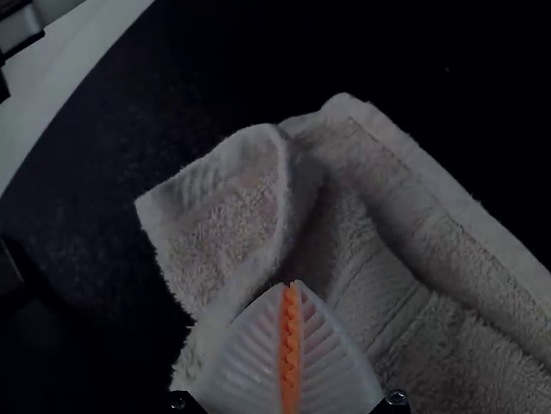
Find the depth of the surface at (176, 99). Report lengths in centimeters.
About 31 cm.

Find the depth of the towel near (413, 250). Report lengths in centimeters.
About 16 cm.

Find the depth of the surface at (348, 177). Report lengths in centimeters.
About 18 cm.

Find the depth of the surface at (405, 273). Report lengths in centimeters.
About 15 cm.

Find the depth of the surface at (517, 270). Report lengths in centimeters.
About 14 cm.

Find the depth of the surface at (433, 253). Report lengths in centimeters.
About 16 cm.

